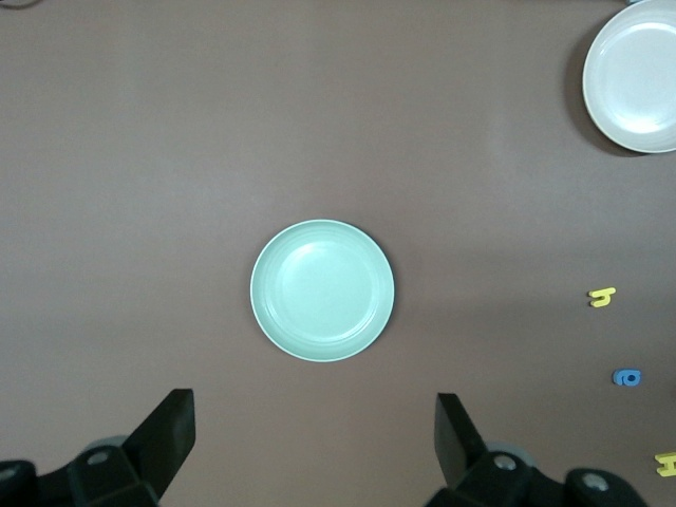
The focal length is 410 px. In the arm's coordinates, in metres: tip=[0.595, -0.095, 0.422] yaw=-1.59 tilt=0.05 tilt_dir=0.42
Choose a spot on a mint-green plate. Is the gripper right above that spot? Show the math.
Mint-green plate: pixel (322, 280)
Where the gripper would land: (340, 287)
Error right in the picture ≈ -0.025 m
Error up in the picture ≈ 0.012 m
Picture right, in the arm's axes = (cos(yaw), sin(yaw)) = (cos(-1.59), sin(-1.59)) = (-0.019, -1.000)
Picture up, in the arm's axes = (-sin(yaw), cos(yaw)) = (1.000, -0.019)
Move = error right × picture right + error up × picture up = -0.025 × (-0.019, -1.000) + 0.012 × (1.000, -0.019) = (0.012, 0.025) m
Goal = tip + move = (0.595, -0.095) + (0.012, 0.025) = (0.607, -0.070) m
Distance to move = √(0.012² + 0.025²) = 0.028 m
Lined up (within 0.02 m)? 0.028 ≥ 0.02, so no
